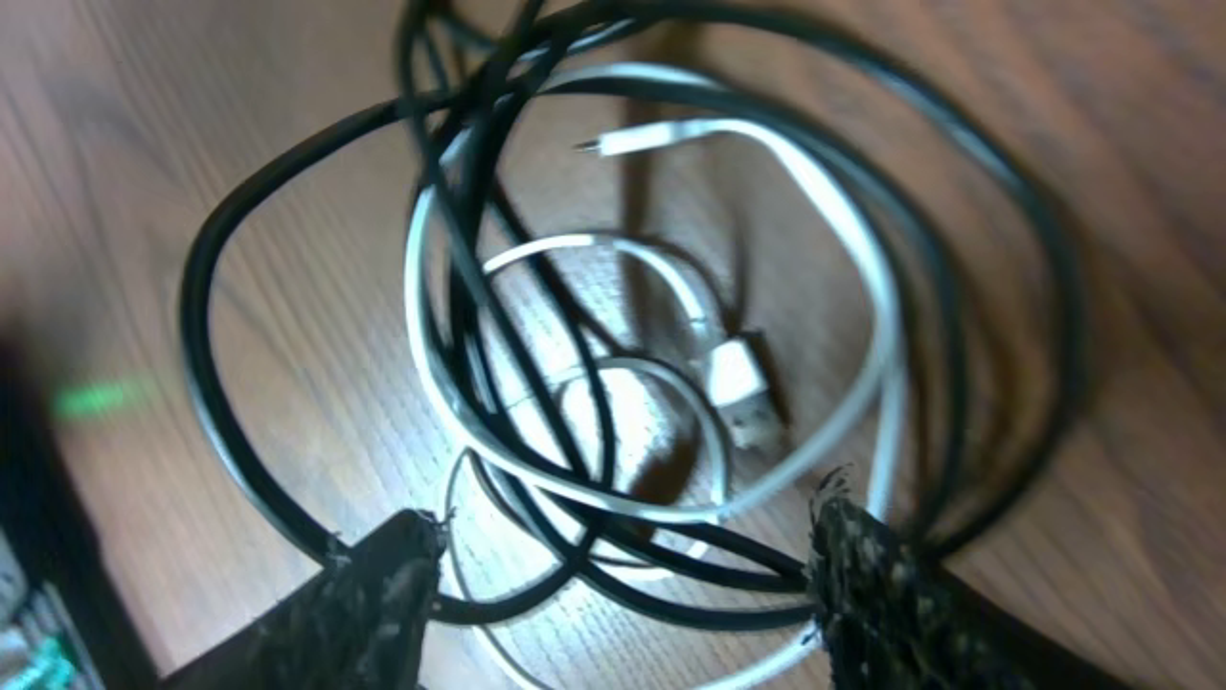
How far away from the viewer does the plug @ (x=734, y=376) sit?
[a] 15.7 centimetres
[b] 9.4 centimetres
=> [a]
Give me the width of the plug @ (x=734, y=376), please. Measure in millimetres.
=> 15 millimetres.
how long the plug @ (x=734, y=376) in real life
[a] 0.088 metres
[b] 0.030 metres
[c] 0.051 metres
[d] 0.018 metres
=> [b]
